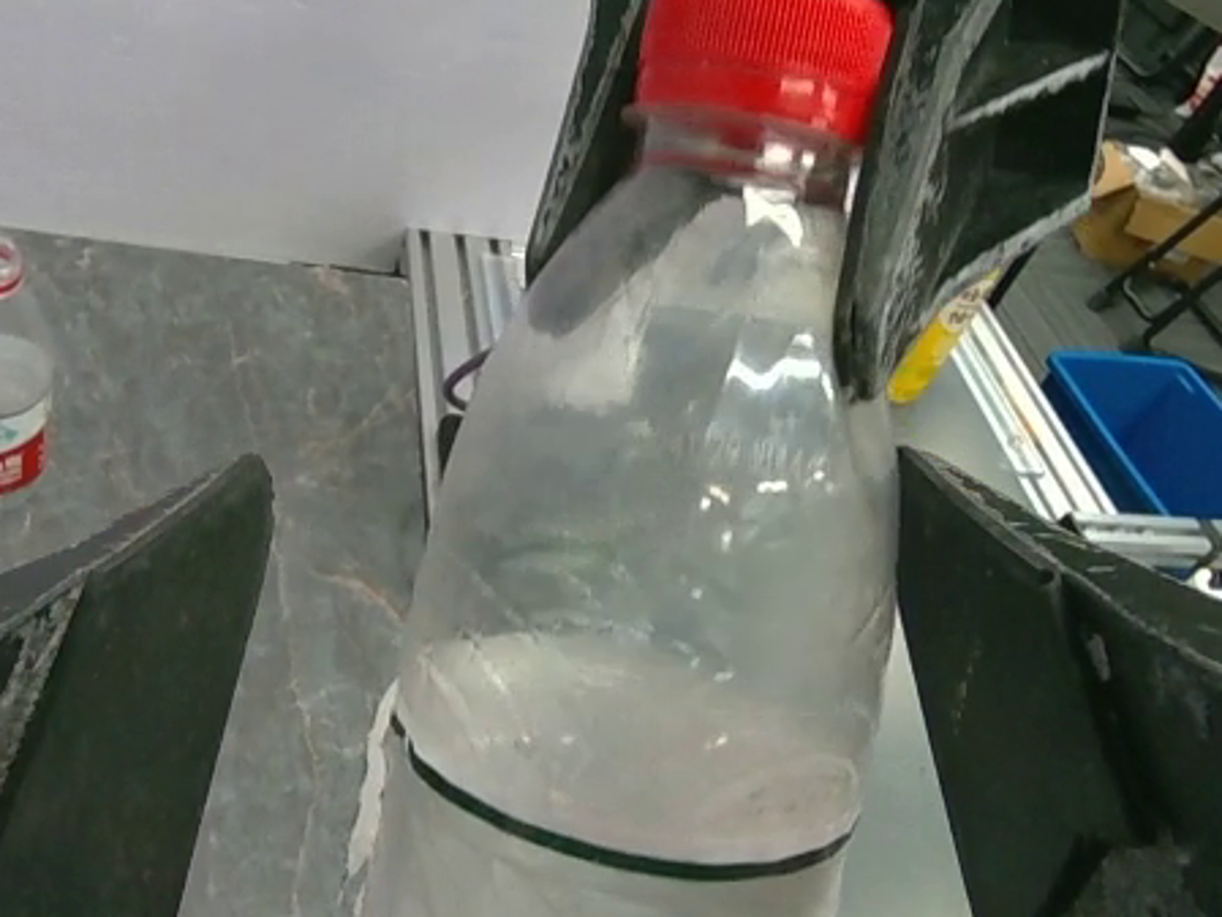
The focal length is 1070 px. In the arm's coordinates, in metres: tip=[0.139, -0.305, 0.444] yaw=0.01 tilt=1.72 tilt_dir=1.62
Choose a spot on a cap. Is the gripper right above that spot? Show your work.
Cap: pixel (777, 39)
Going straight down, the gripper lands at: (573, 460)
Gap right in the picture ≈ 0.007 m
Gap up in the picture ≈ 0.015 m
Picture right, in the arm's axes = (cos(yaw), sin(yaw)) = (cos(0.01), sin(0.01)) = (1.000, 0.010)
Picture up, in the arm's axes = (-sin(yaw), cos(yaw)) = (-0.010, 1.000)
Move = gap right × picture right + gap up × picture up = 0.007 × (1.000, 0.010) + 0.015 × (-0.010, 1.000) = (0.007, 0.015) m
Target = tip + move = (0.139, -0.305) + (0.007, 0.015) = (0.146, -0.290) m
Distance to move = √(0.007² + 0.015²) = 0.017 m
Lined up (within 0.02 m)? 0.017 < 0.02, so yes
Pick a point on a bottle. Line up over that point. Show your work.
Bottle: pixel (651, 624)
Going straight down, the gripper lands at: (573, 460)
Gap right in the picture ≈ 0.006 m
Gap up in the picture ≈ -0.032 m
Picture right, in the arm's axes = (cos(yaw), sin(yaw)) = (cos(0.01), sin(0.01)) = (1.000, 0.010)
Picture up, in the arm's axes = (-sin(yaw), cos(yaw)) = (-0.010, 1.000)
Move = gap right × picture right + gap up × picture up = 0.006 × (1.000, 0.010) + (-0.032) × (-0.010, 1.000) = (0.006, -0.032) m
Target = tip + move = (0.139, -0.305) + (0.006, -0.032) = (0.145, -0.337) m
Distance to move = √(0.006² + (-0.032)²) = 0.033 m
Already lined up (within 0.02 m)? 0.033 ≥ 0.02, so no
